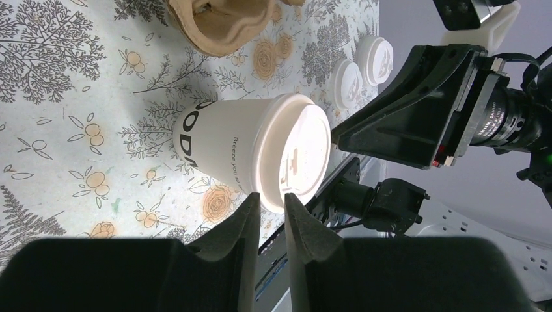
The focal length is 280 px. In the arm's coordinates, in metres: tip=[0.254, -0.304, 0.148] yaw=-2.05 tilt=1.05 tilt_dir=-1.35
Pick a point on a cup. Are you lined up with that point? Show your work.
Cup: at (254, 142)
Spot straight below the gripper: (140, 153)
Gap right in the image ≈ 0.018 m
Gap up in the image ≈ 0.021 m
Image right, in the arm's axes = (cos(yaw), sin(yaw)) = (cos(-2.05), sin(-2.05)) = (-0.461, -0.887)
Image up, in the arm's axes = (-sin(yaw), cos(yaw)) = (0.887, -0.461)
Move = gap right · image right + gap up · image up = 0.018 · (-0.461, -0.887) + 0.021 · (0.887, -0.461) = (0.010, -0.026) m
Target = tip + move = (0.254, -0.304) + (0.010, -0.026) = (0.264, -0.330) m
Length of the move = √(0.010² + (-0.026)²) = 0.028 m
Lined up (within 0.02 m)? 0.028 ≥ 0.02, so no
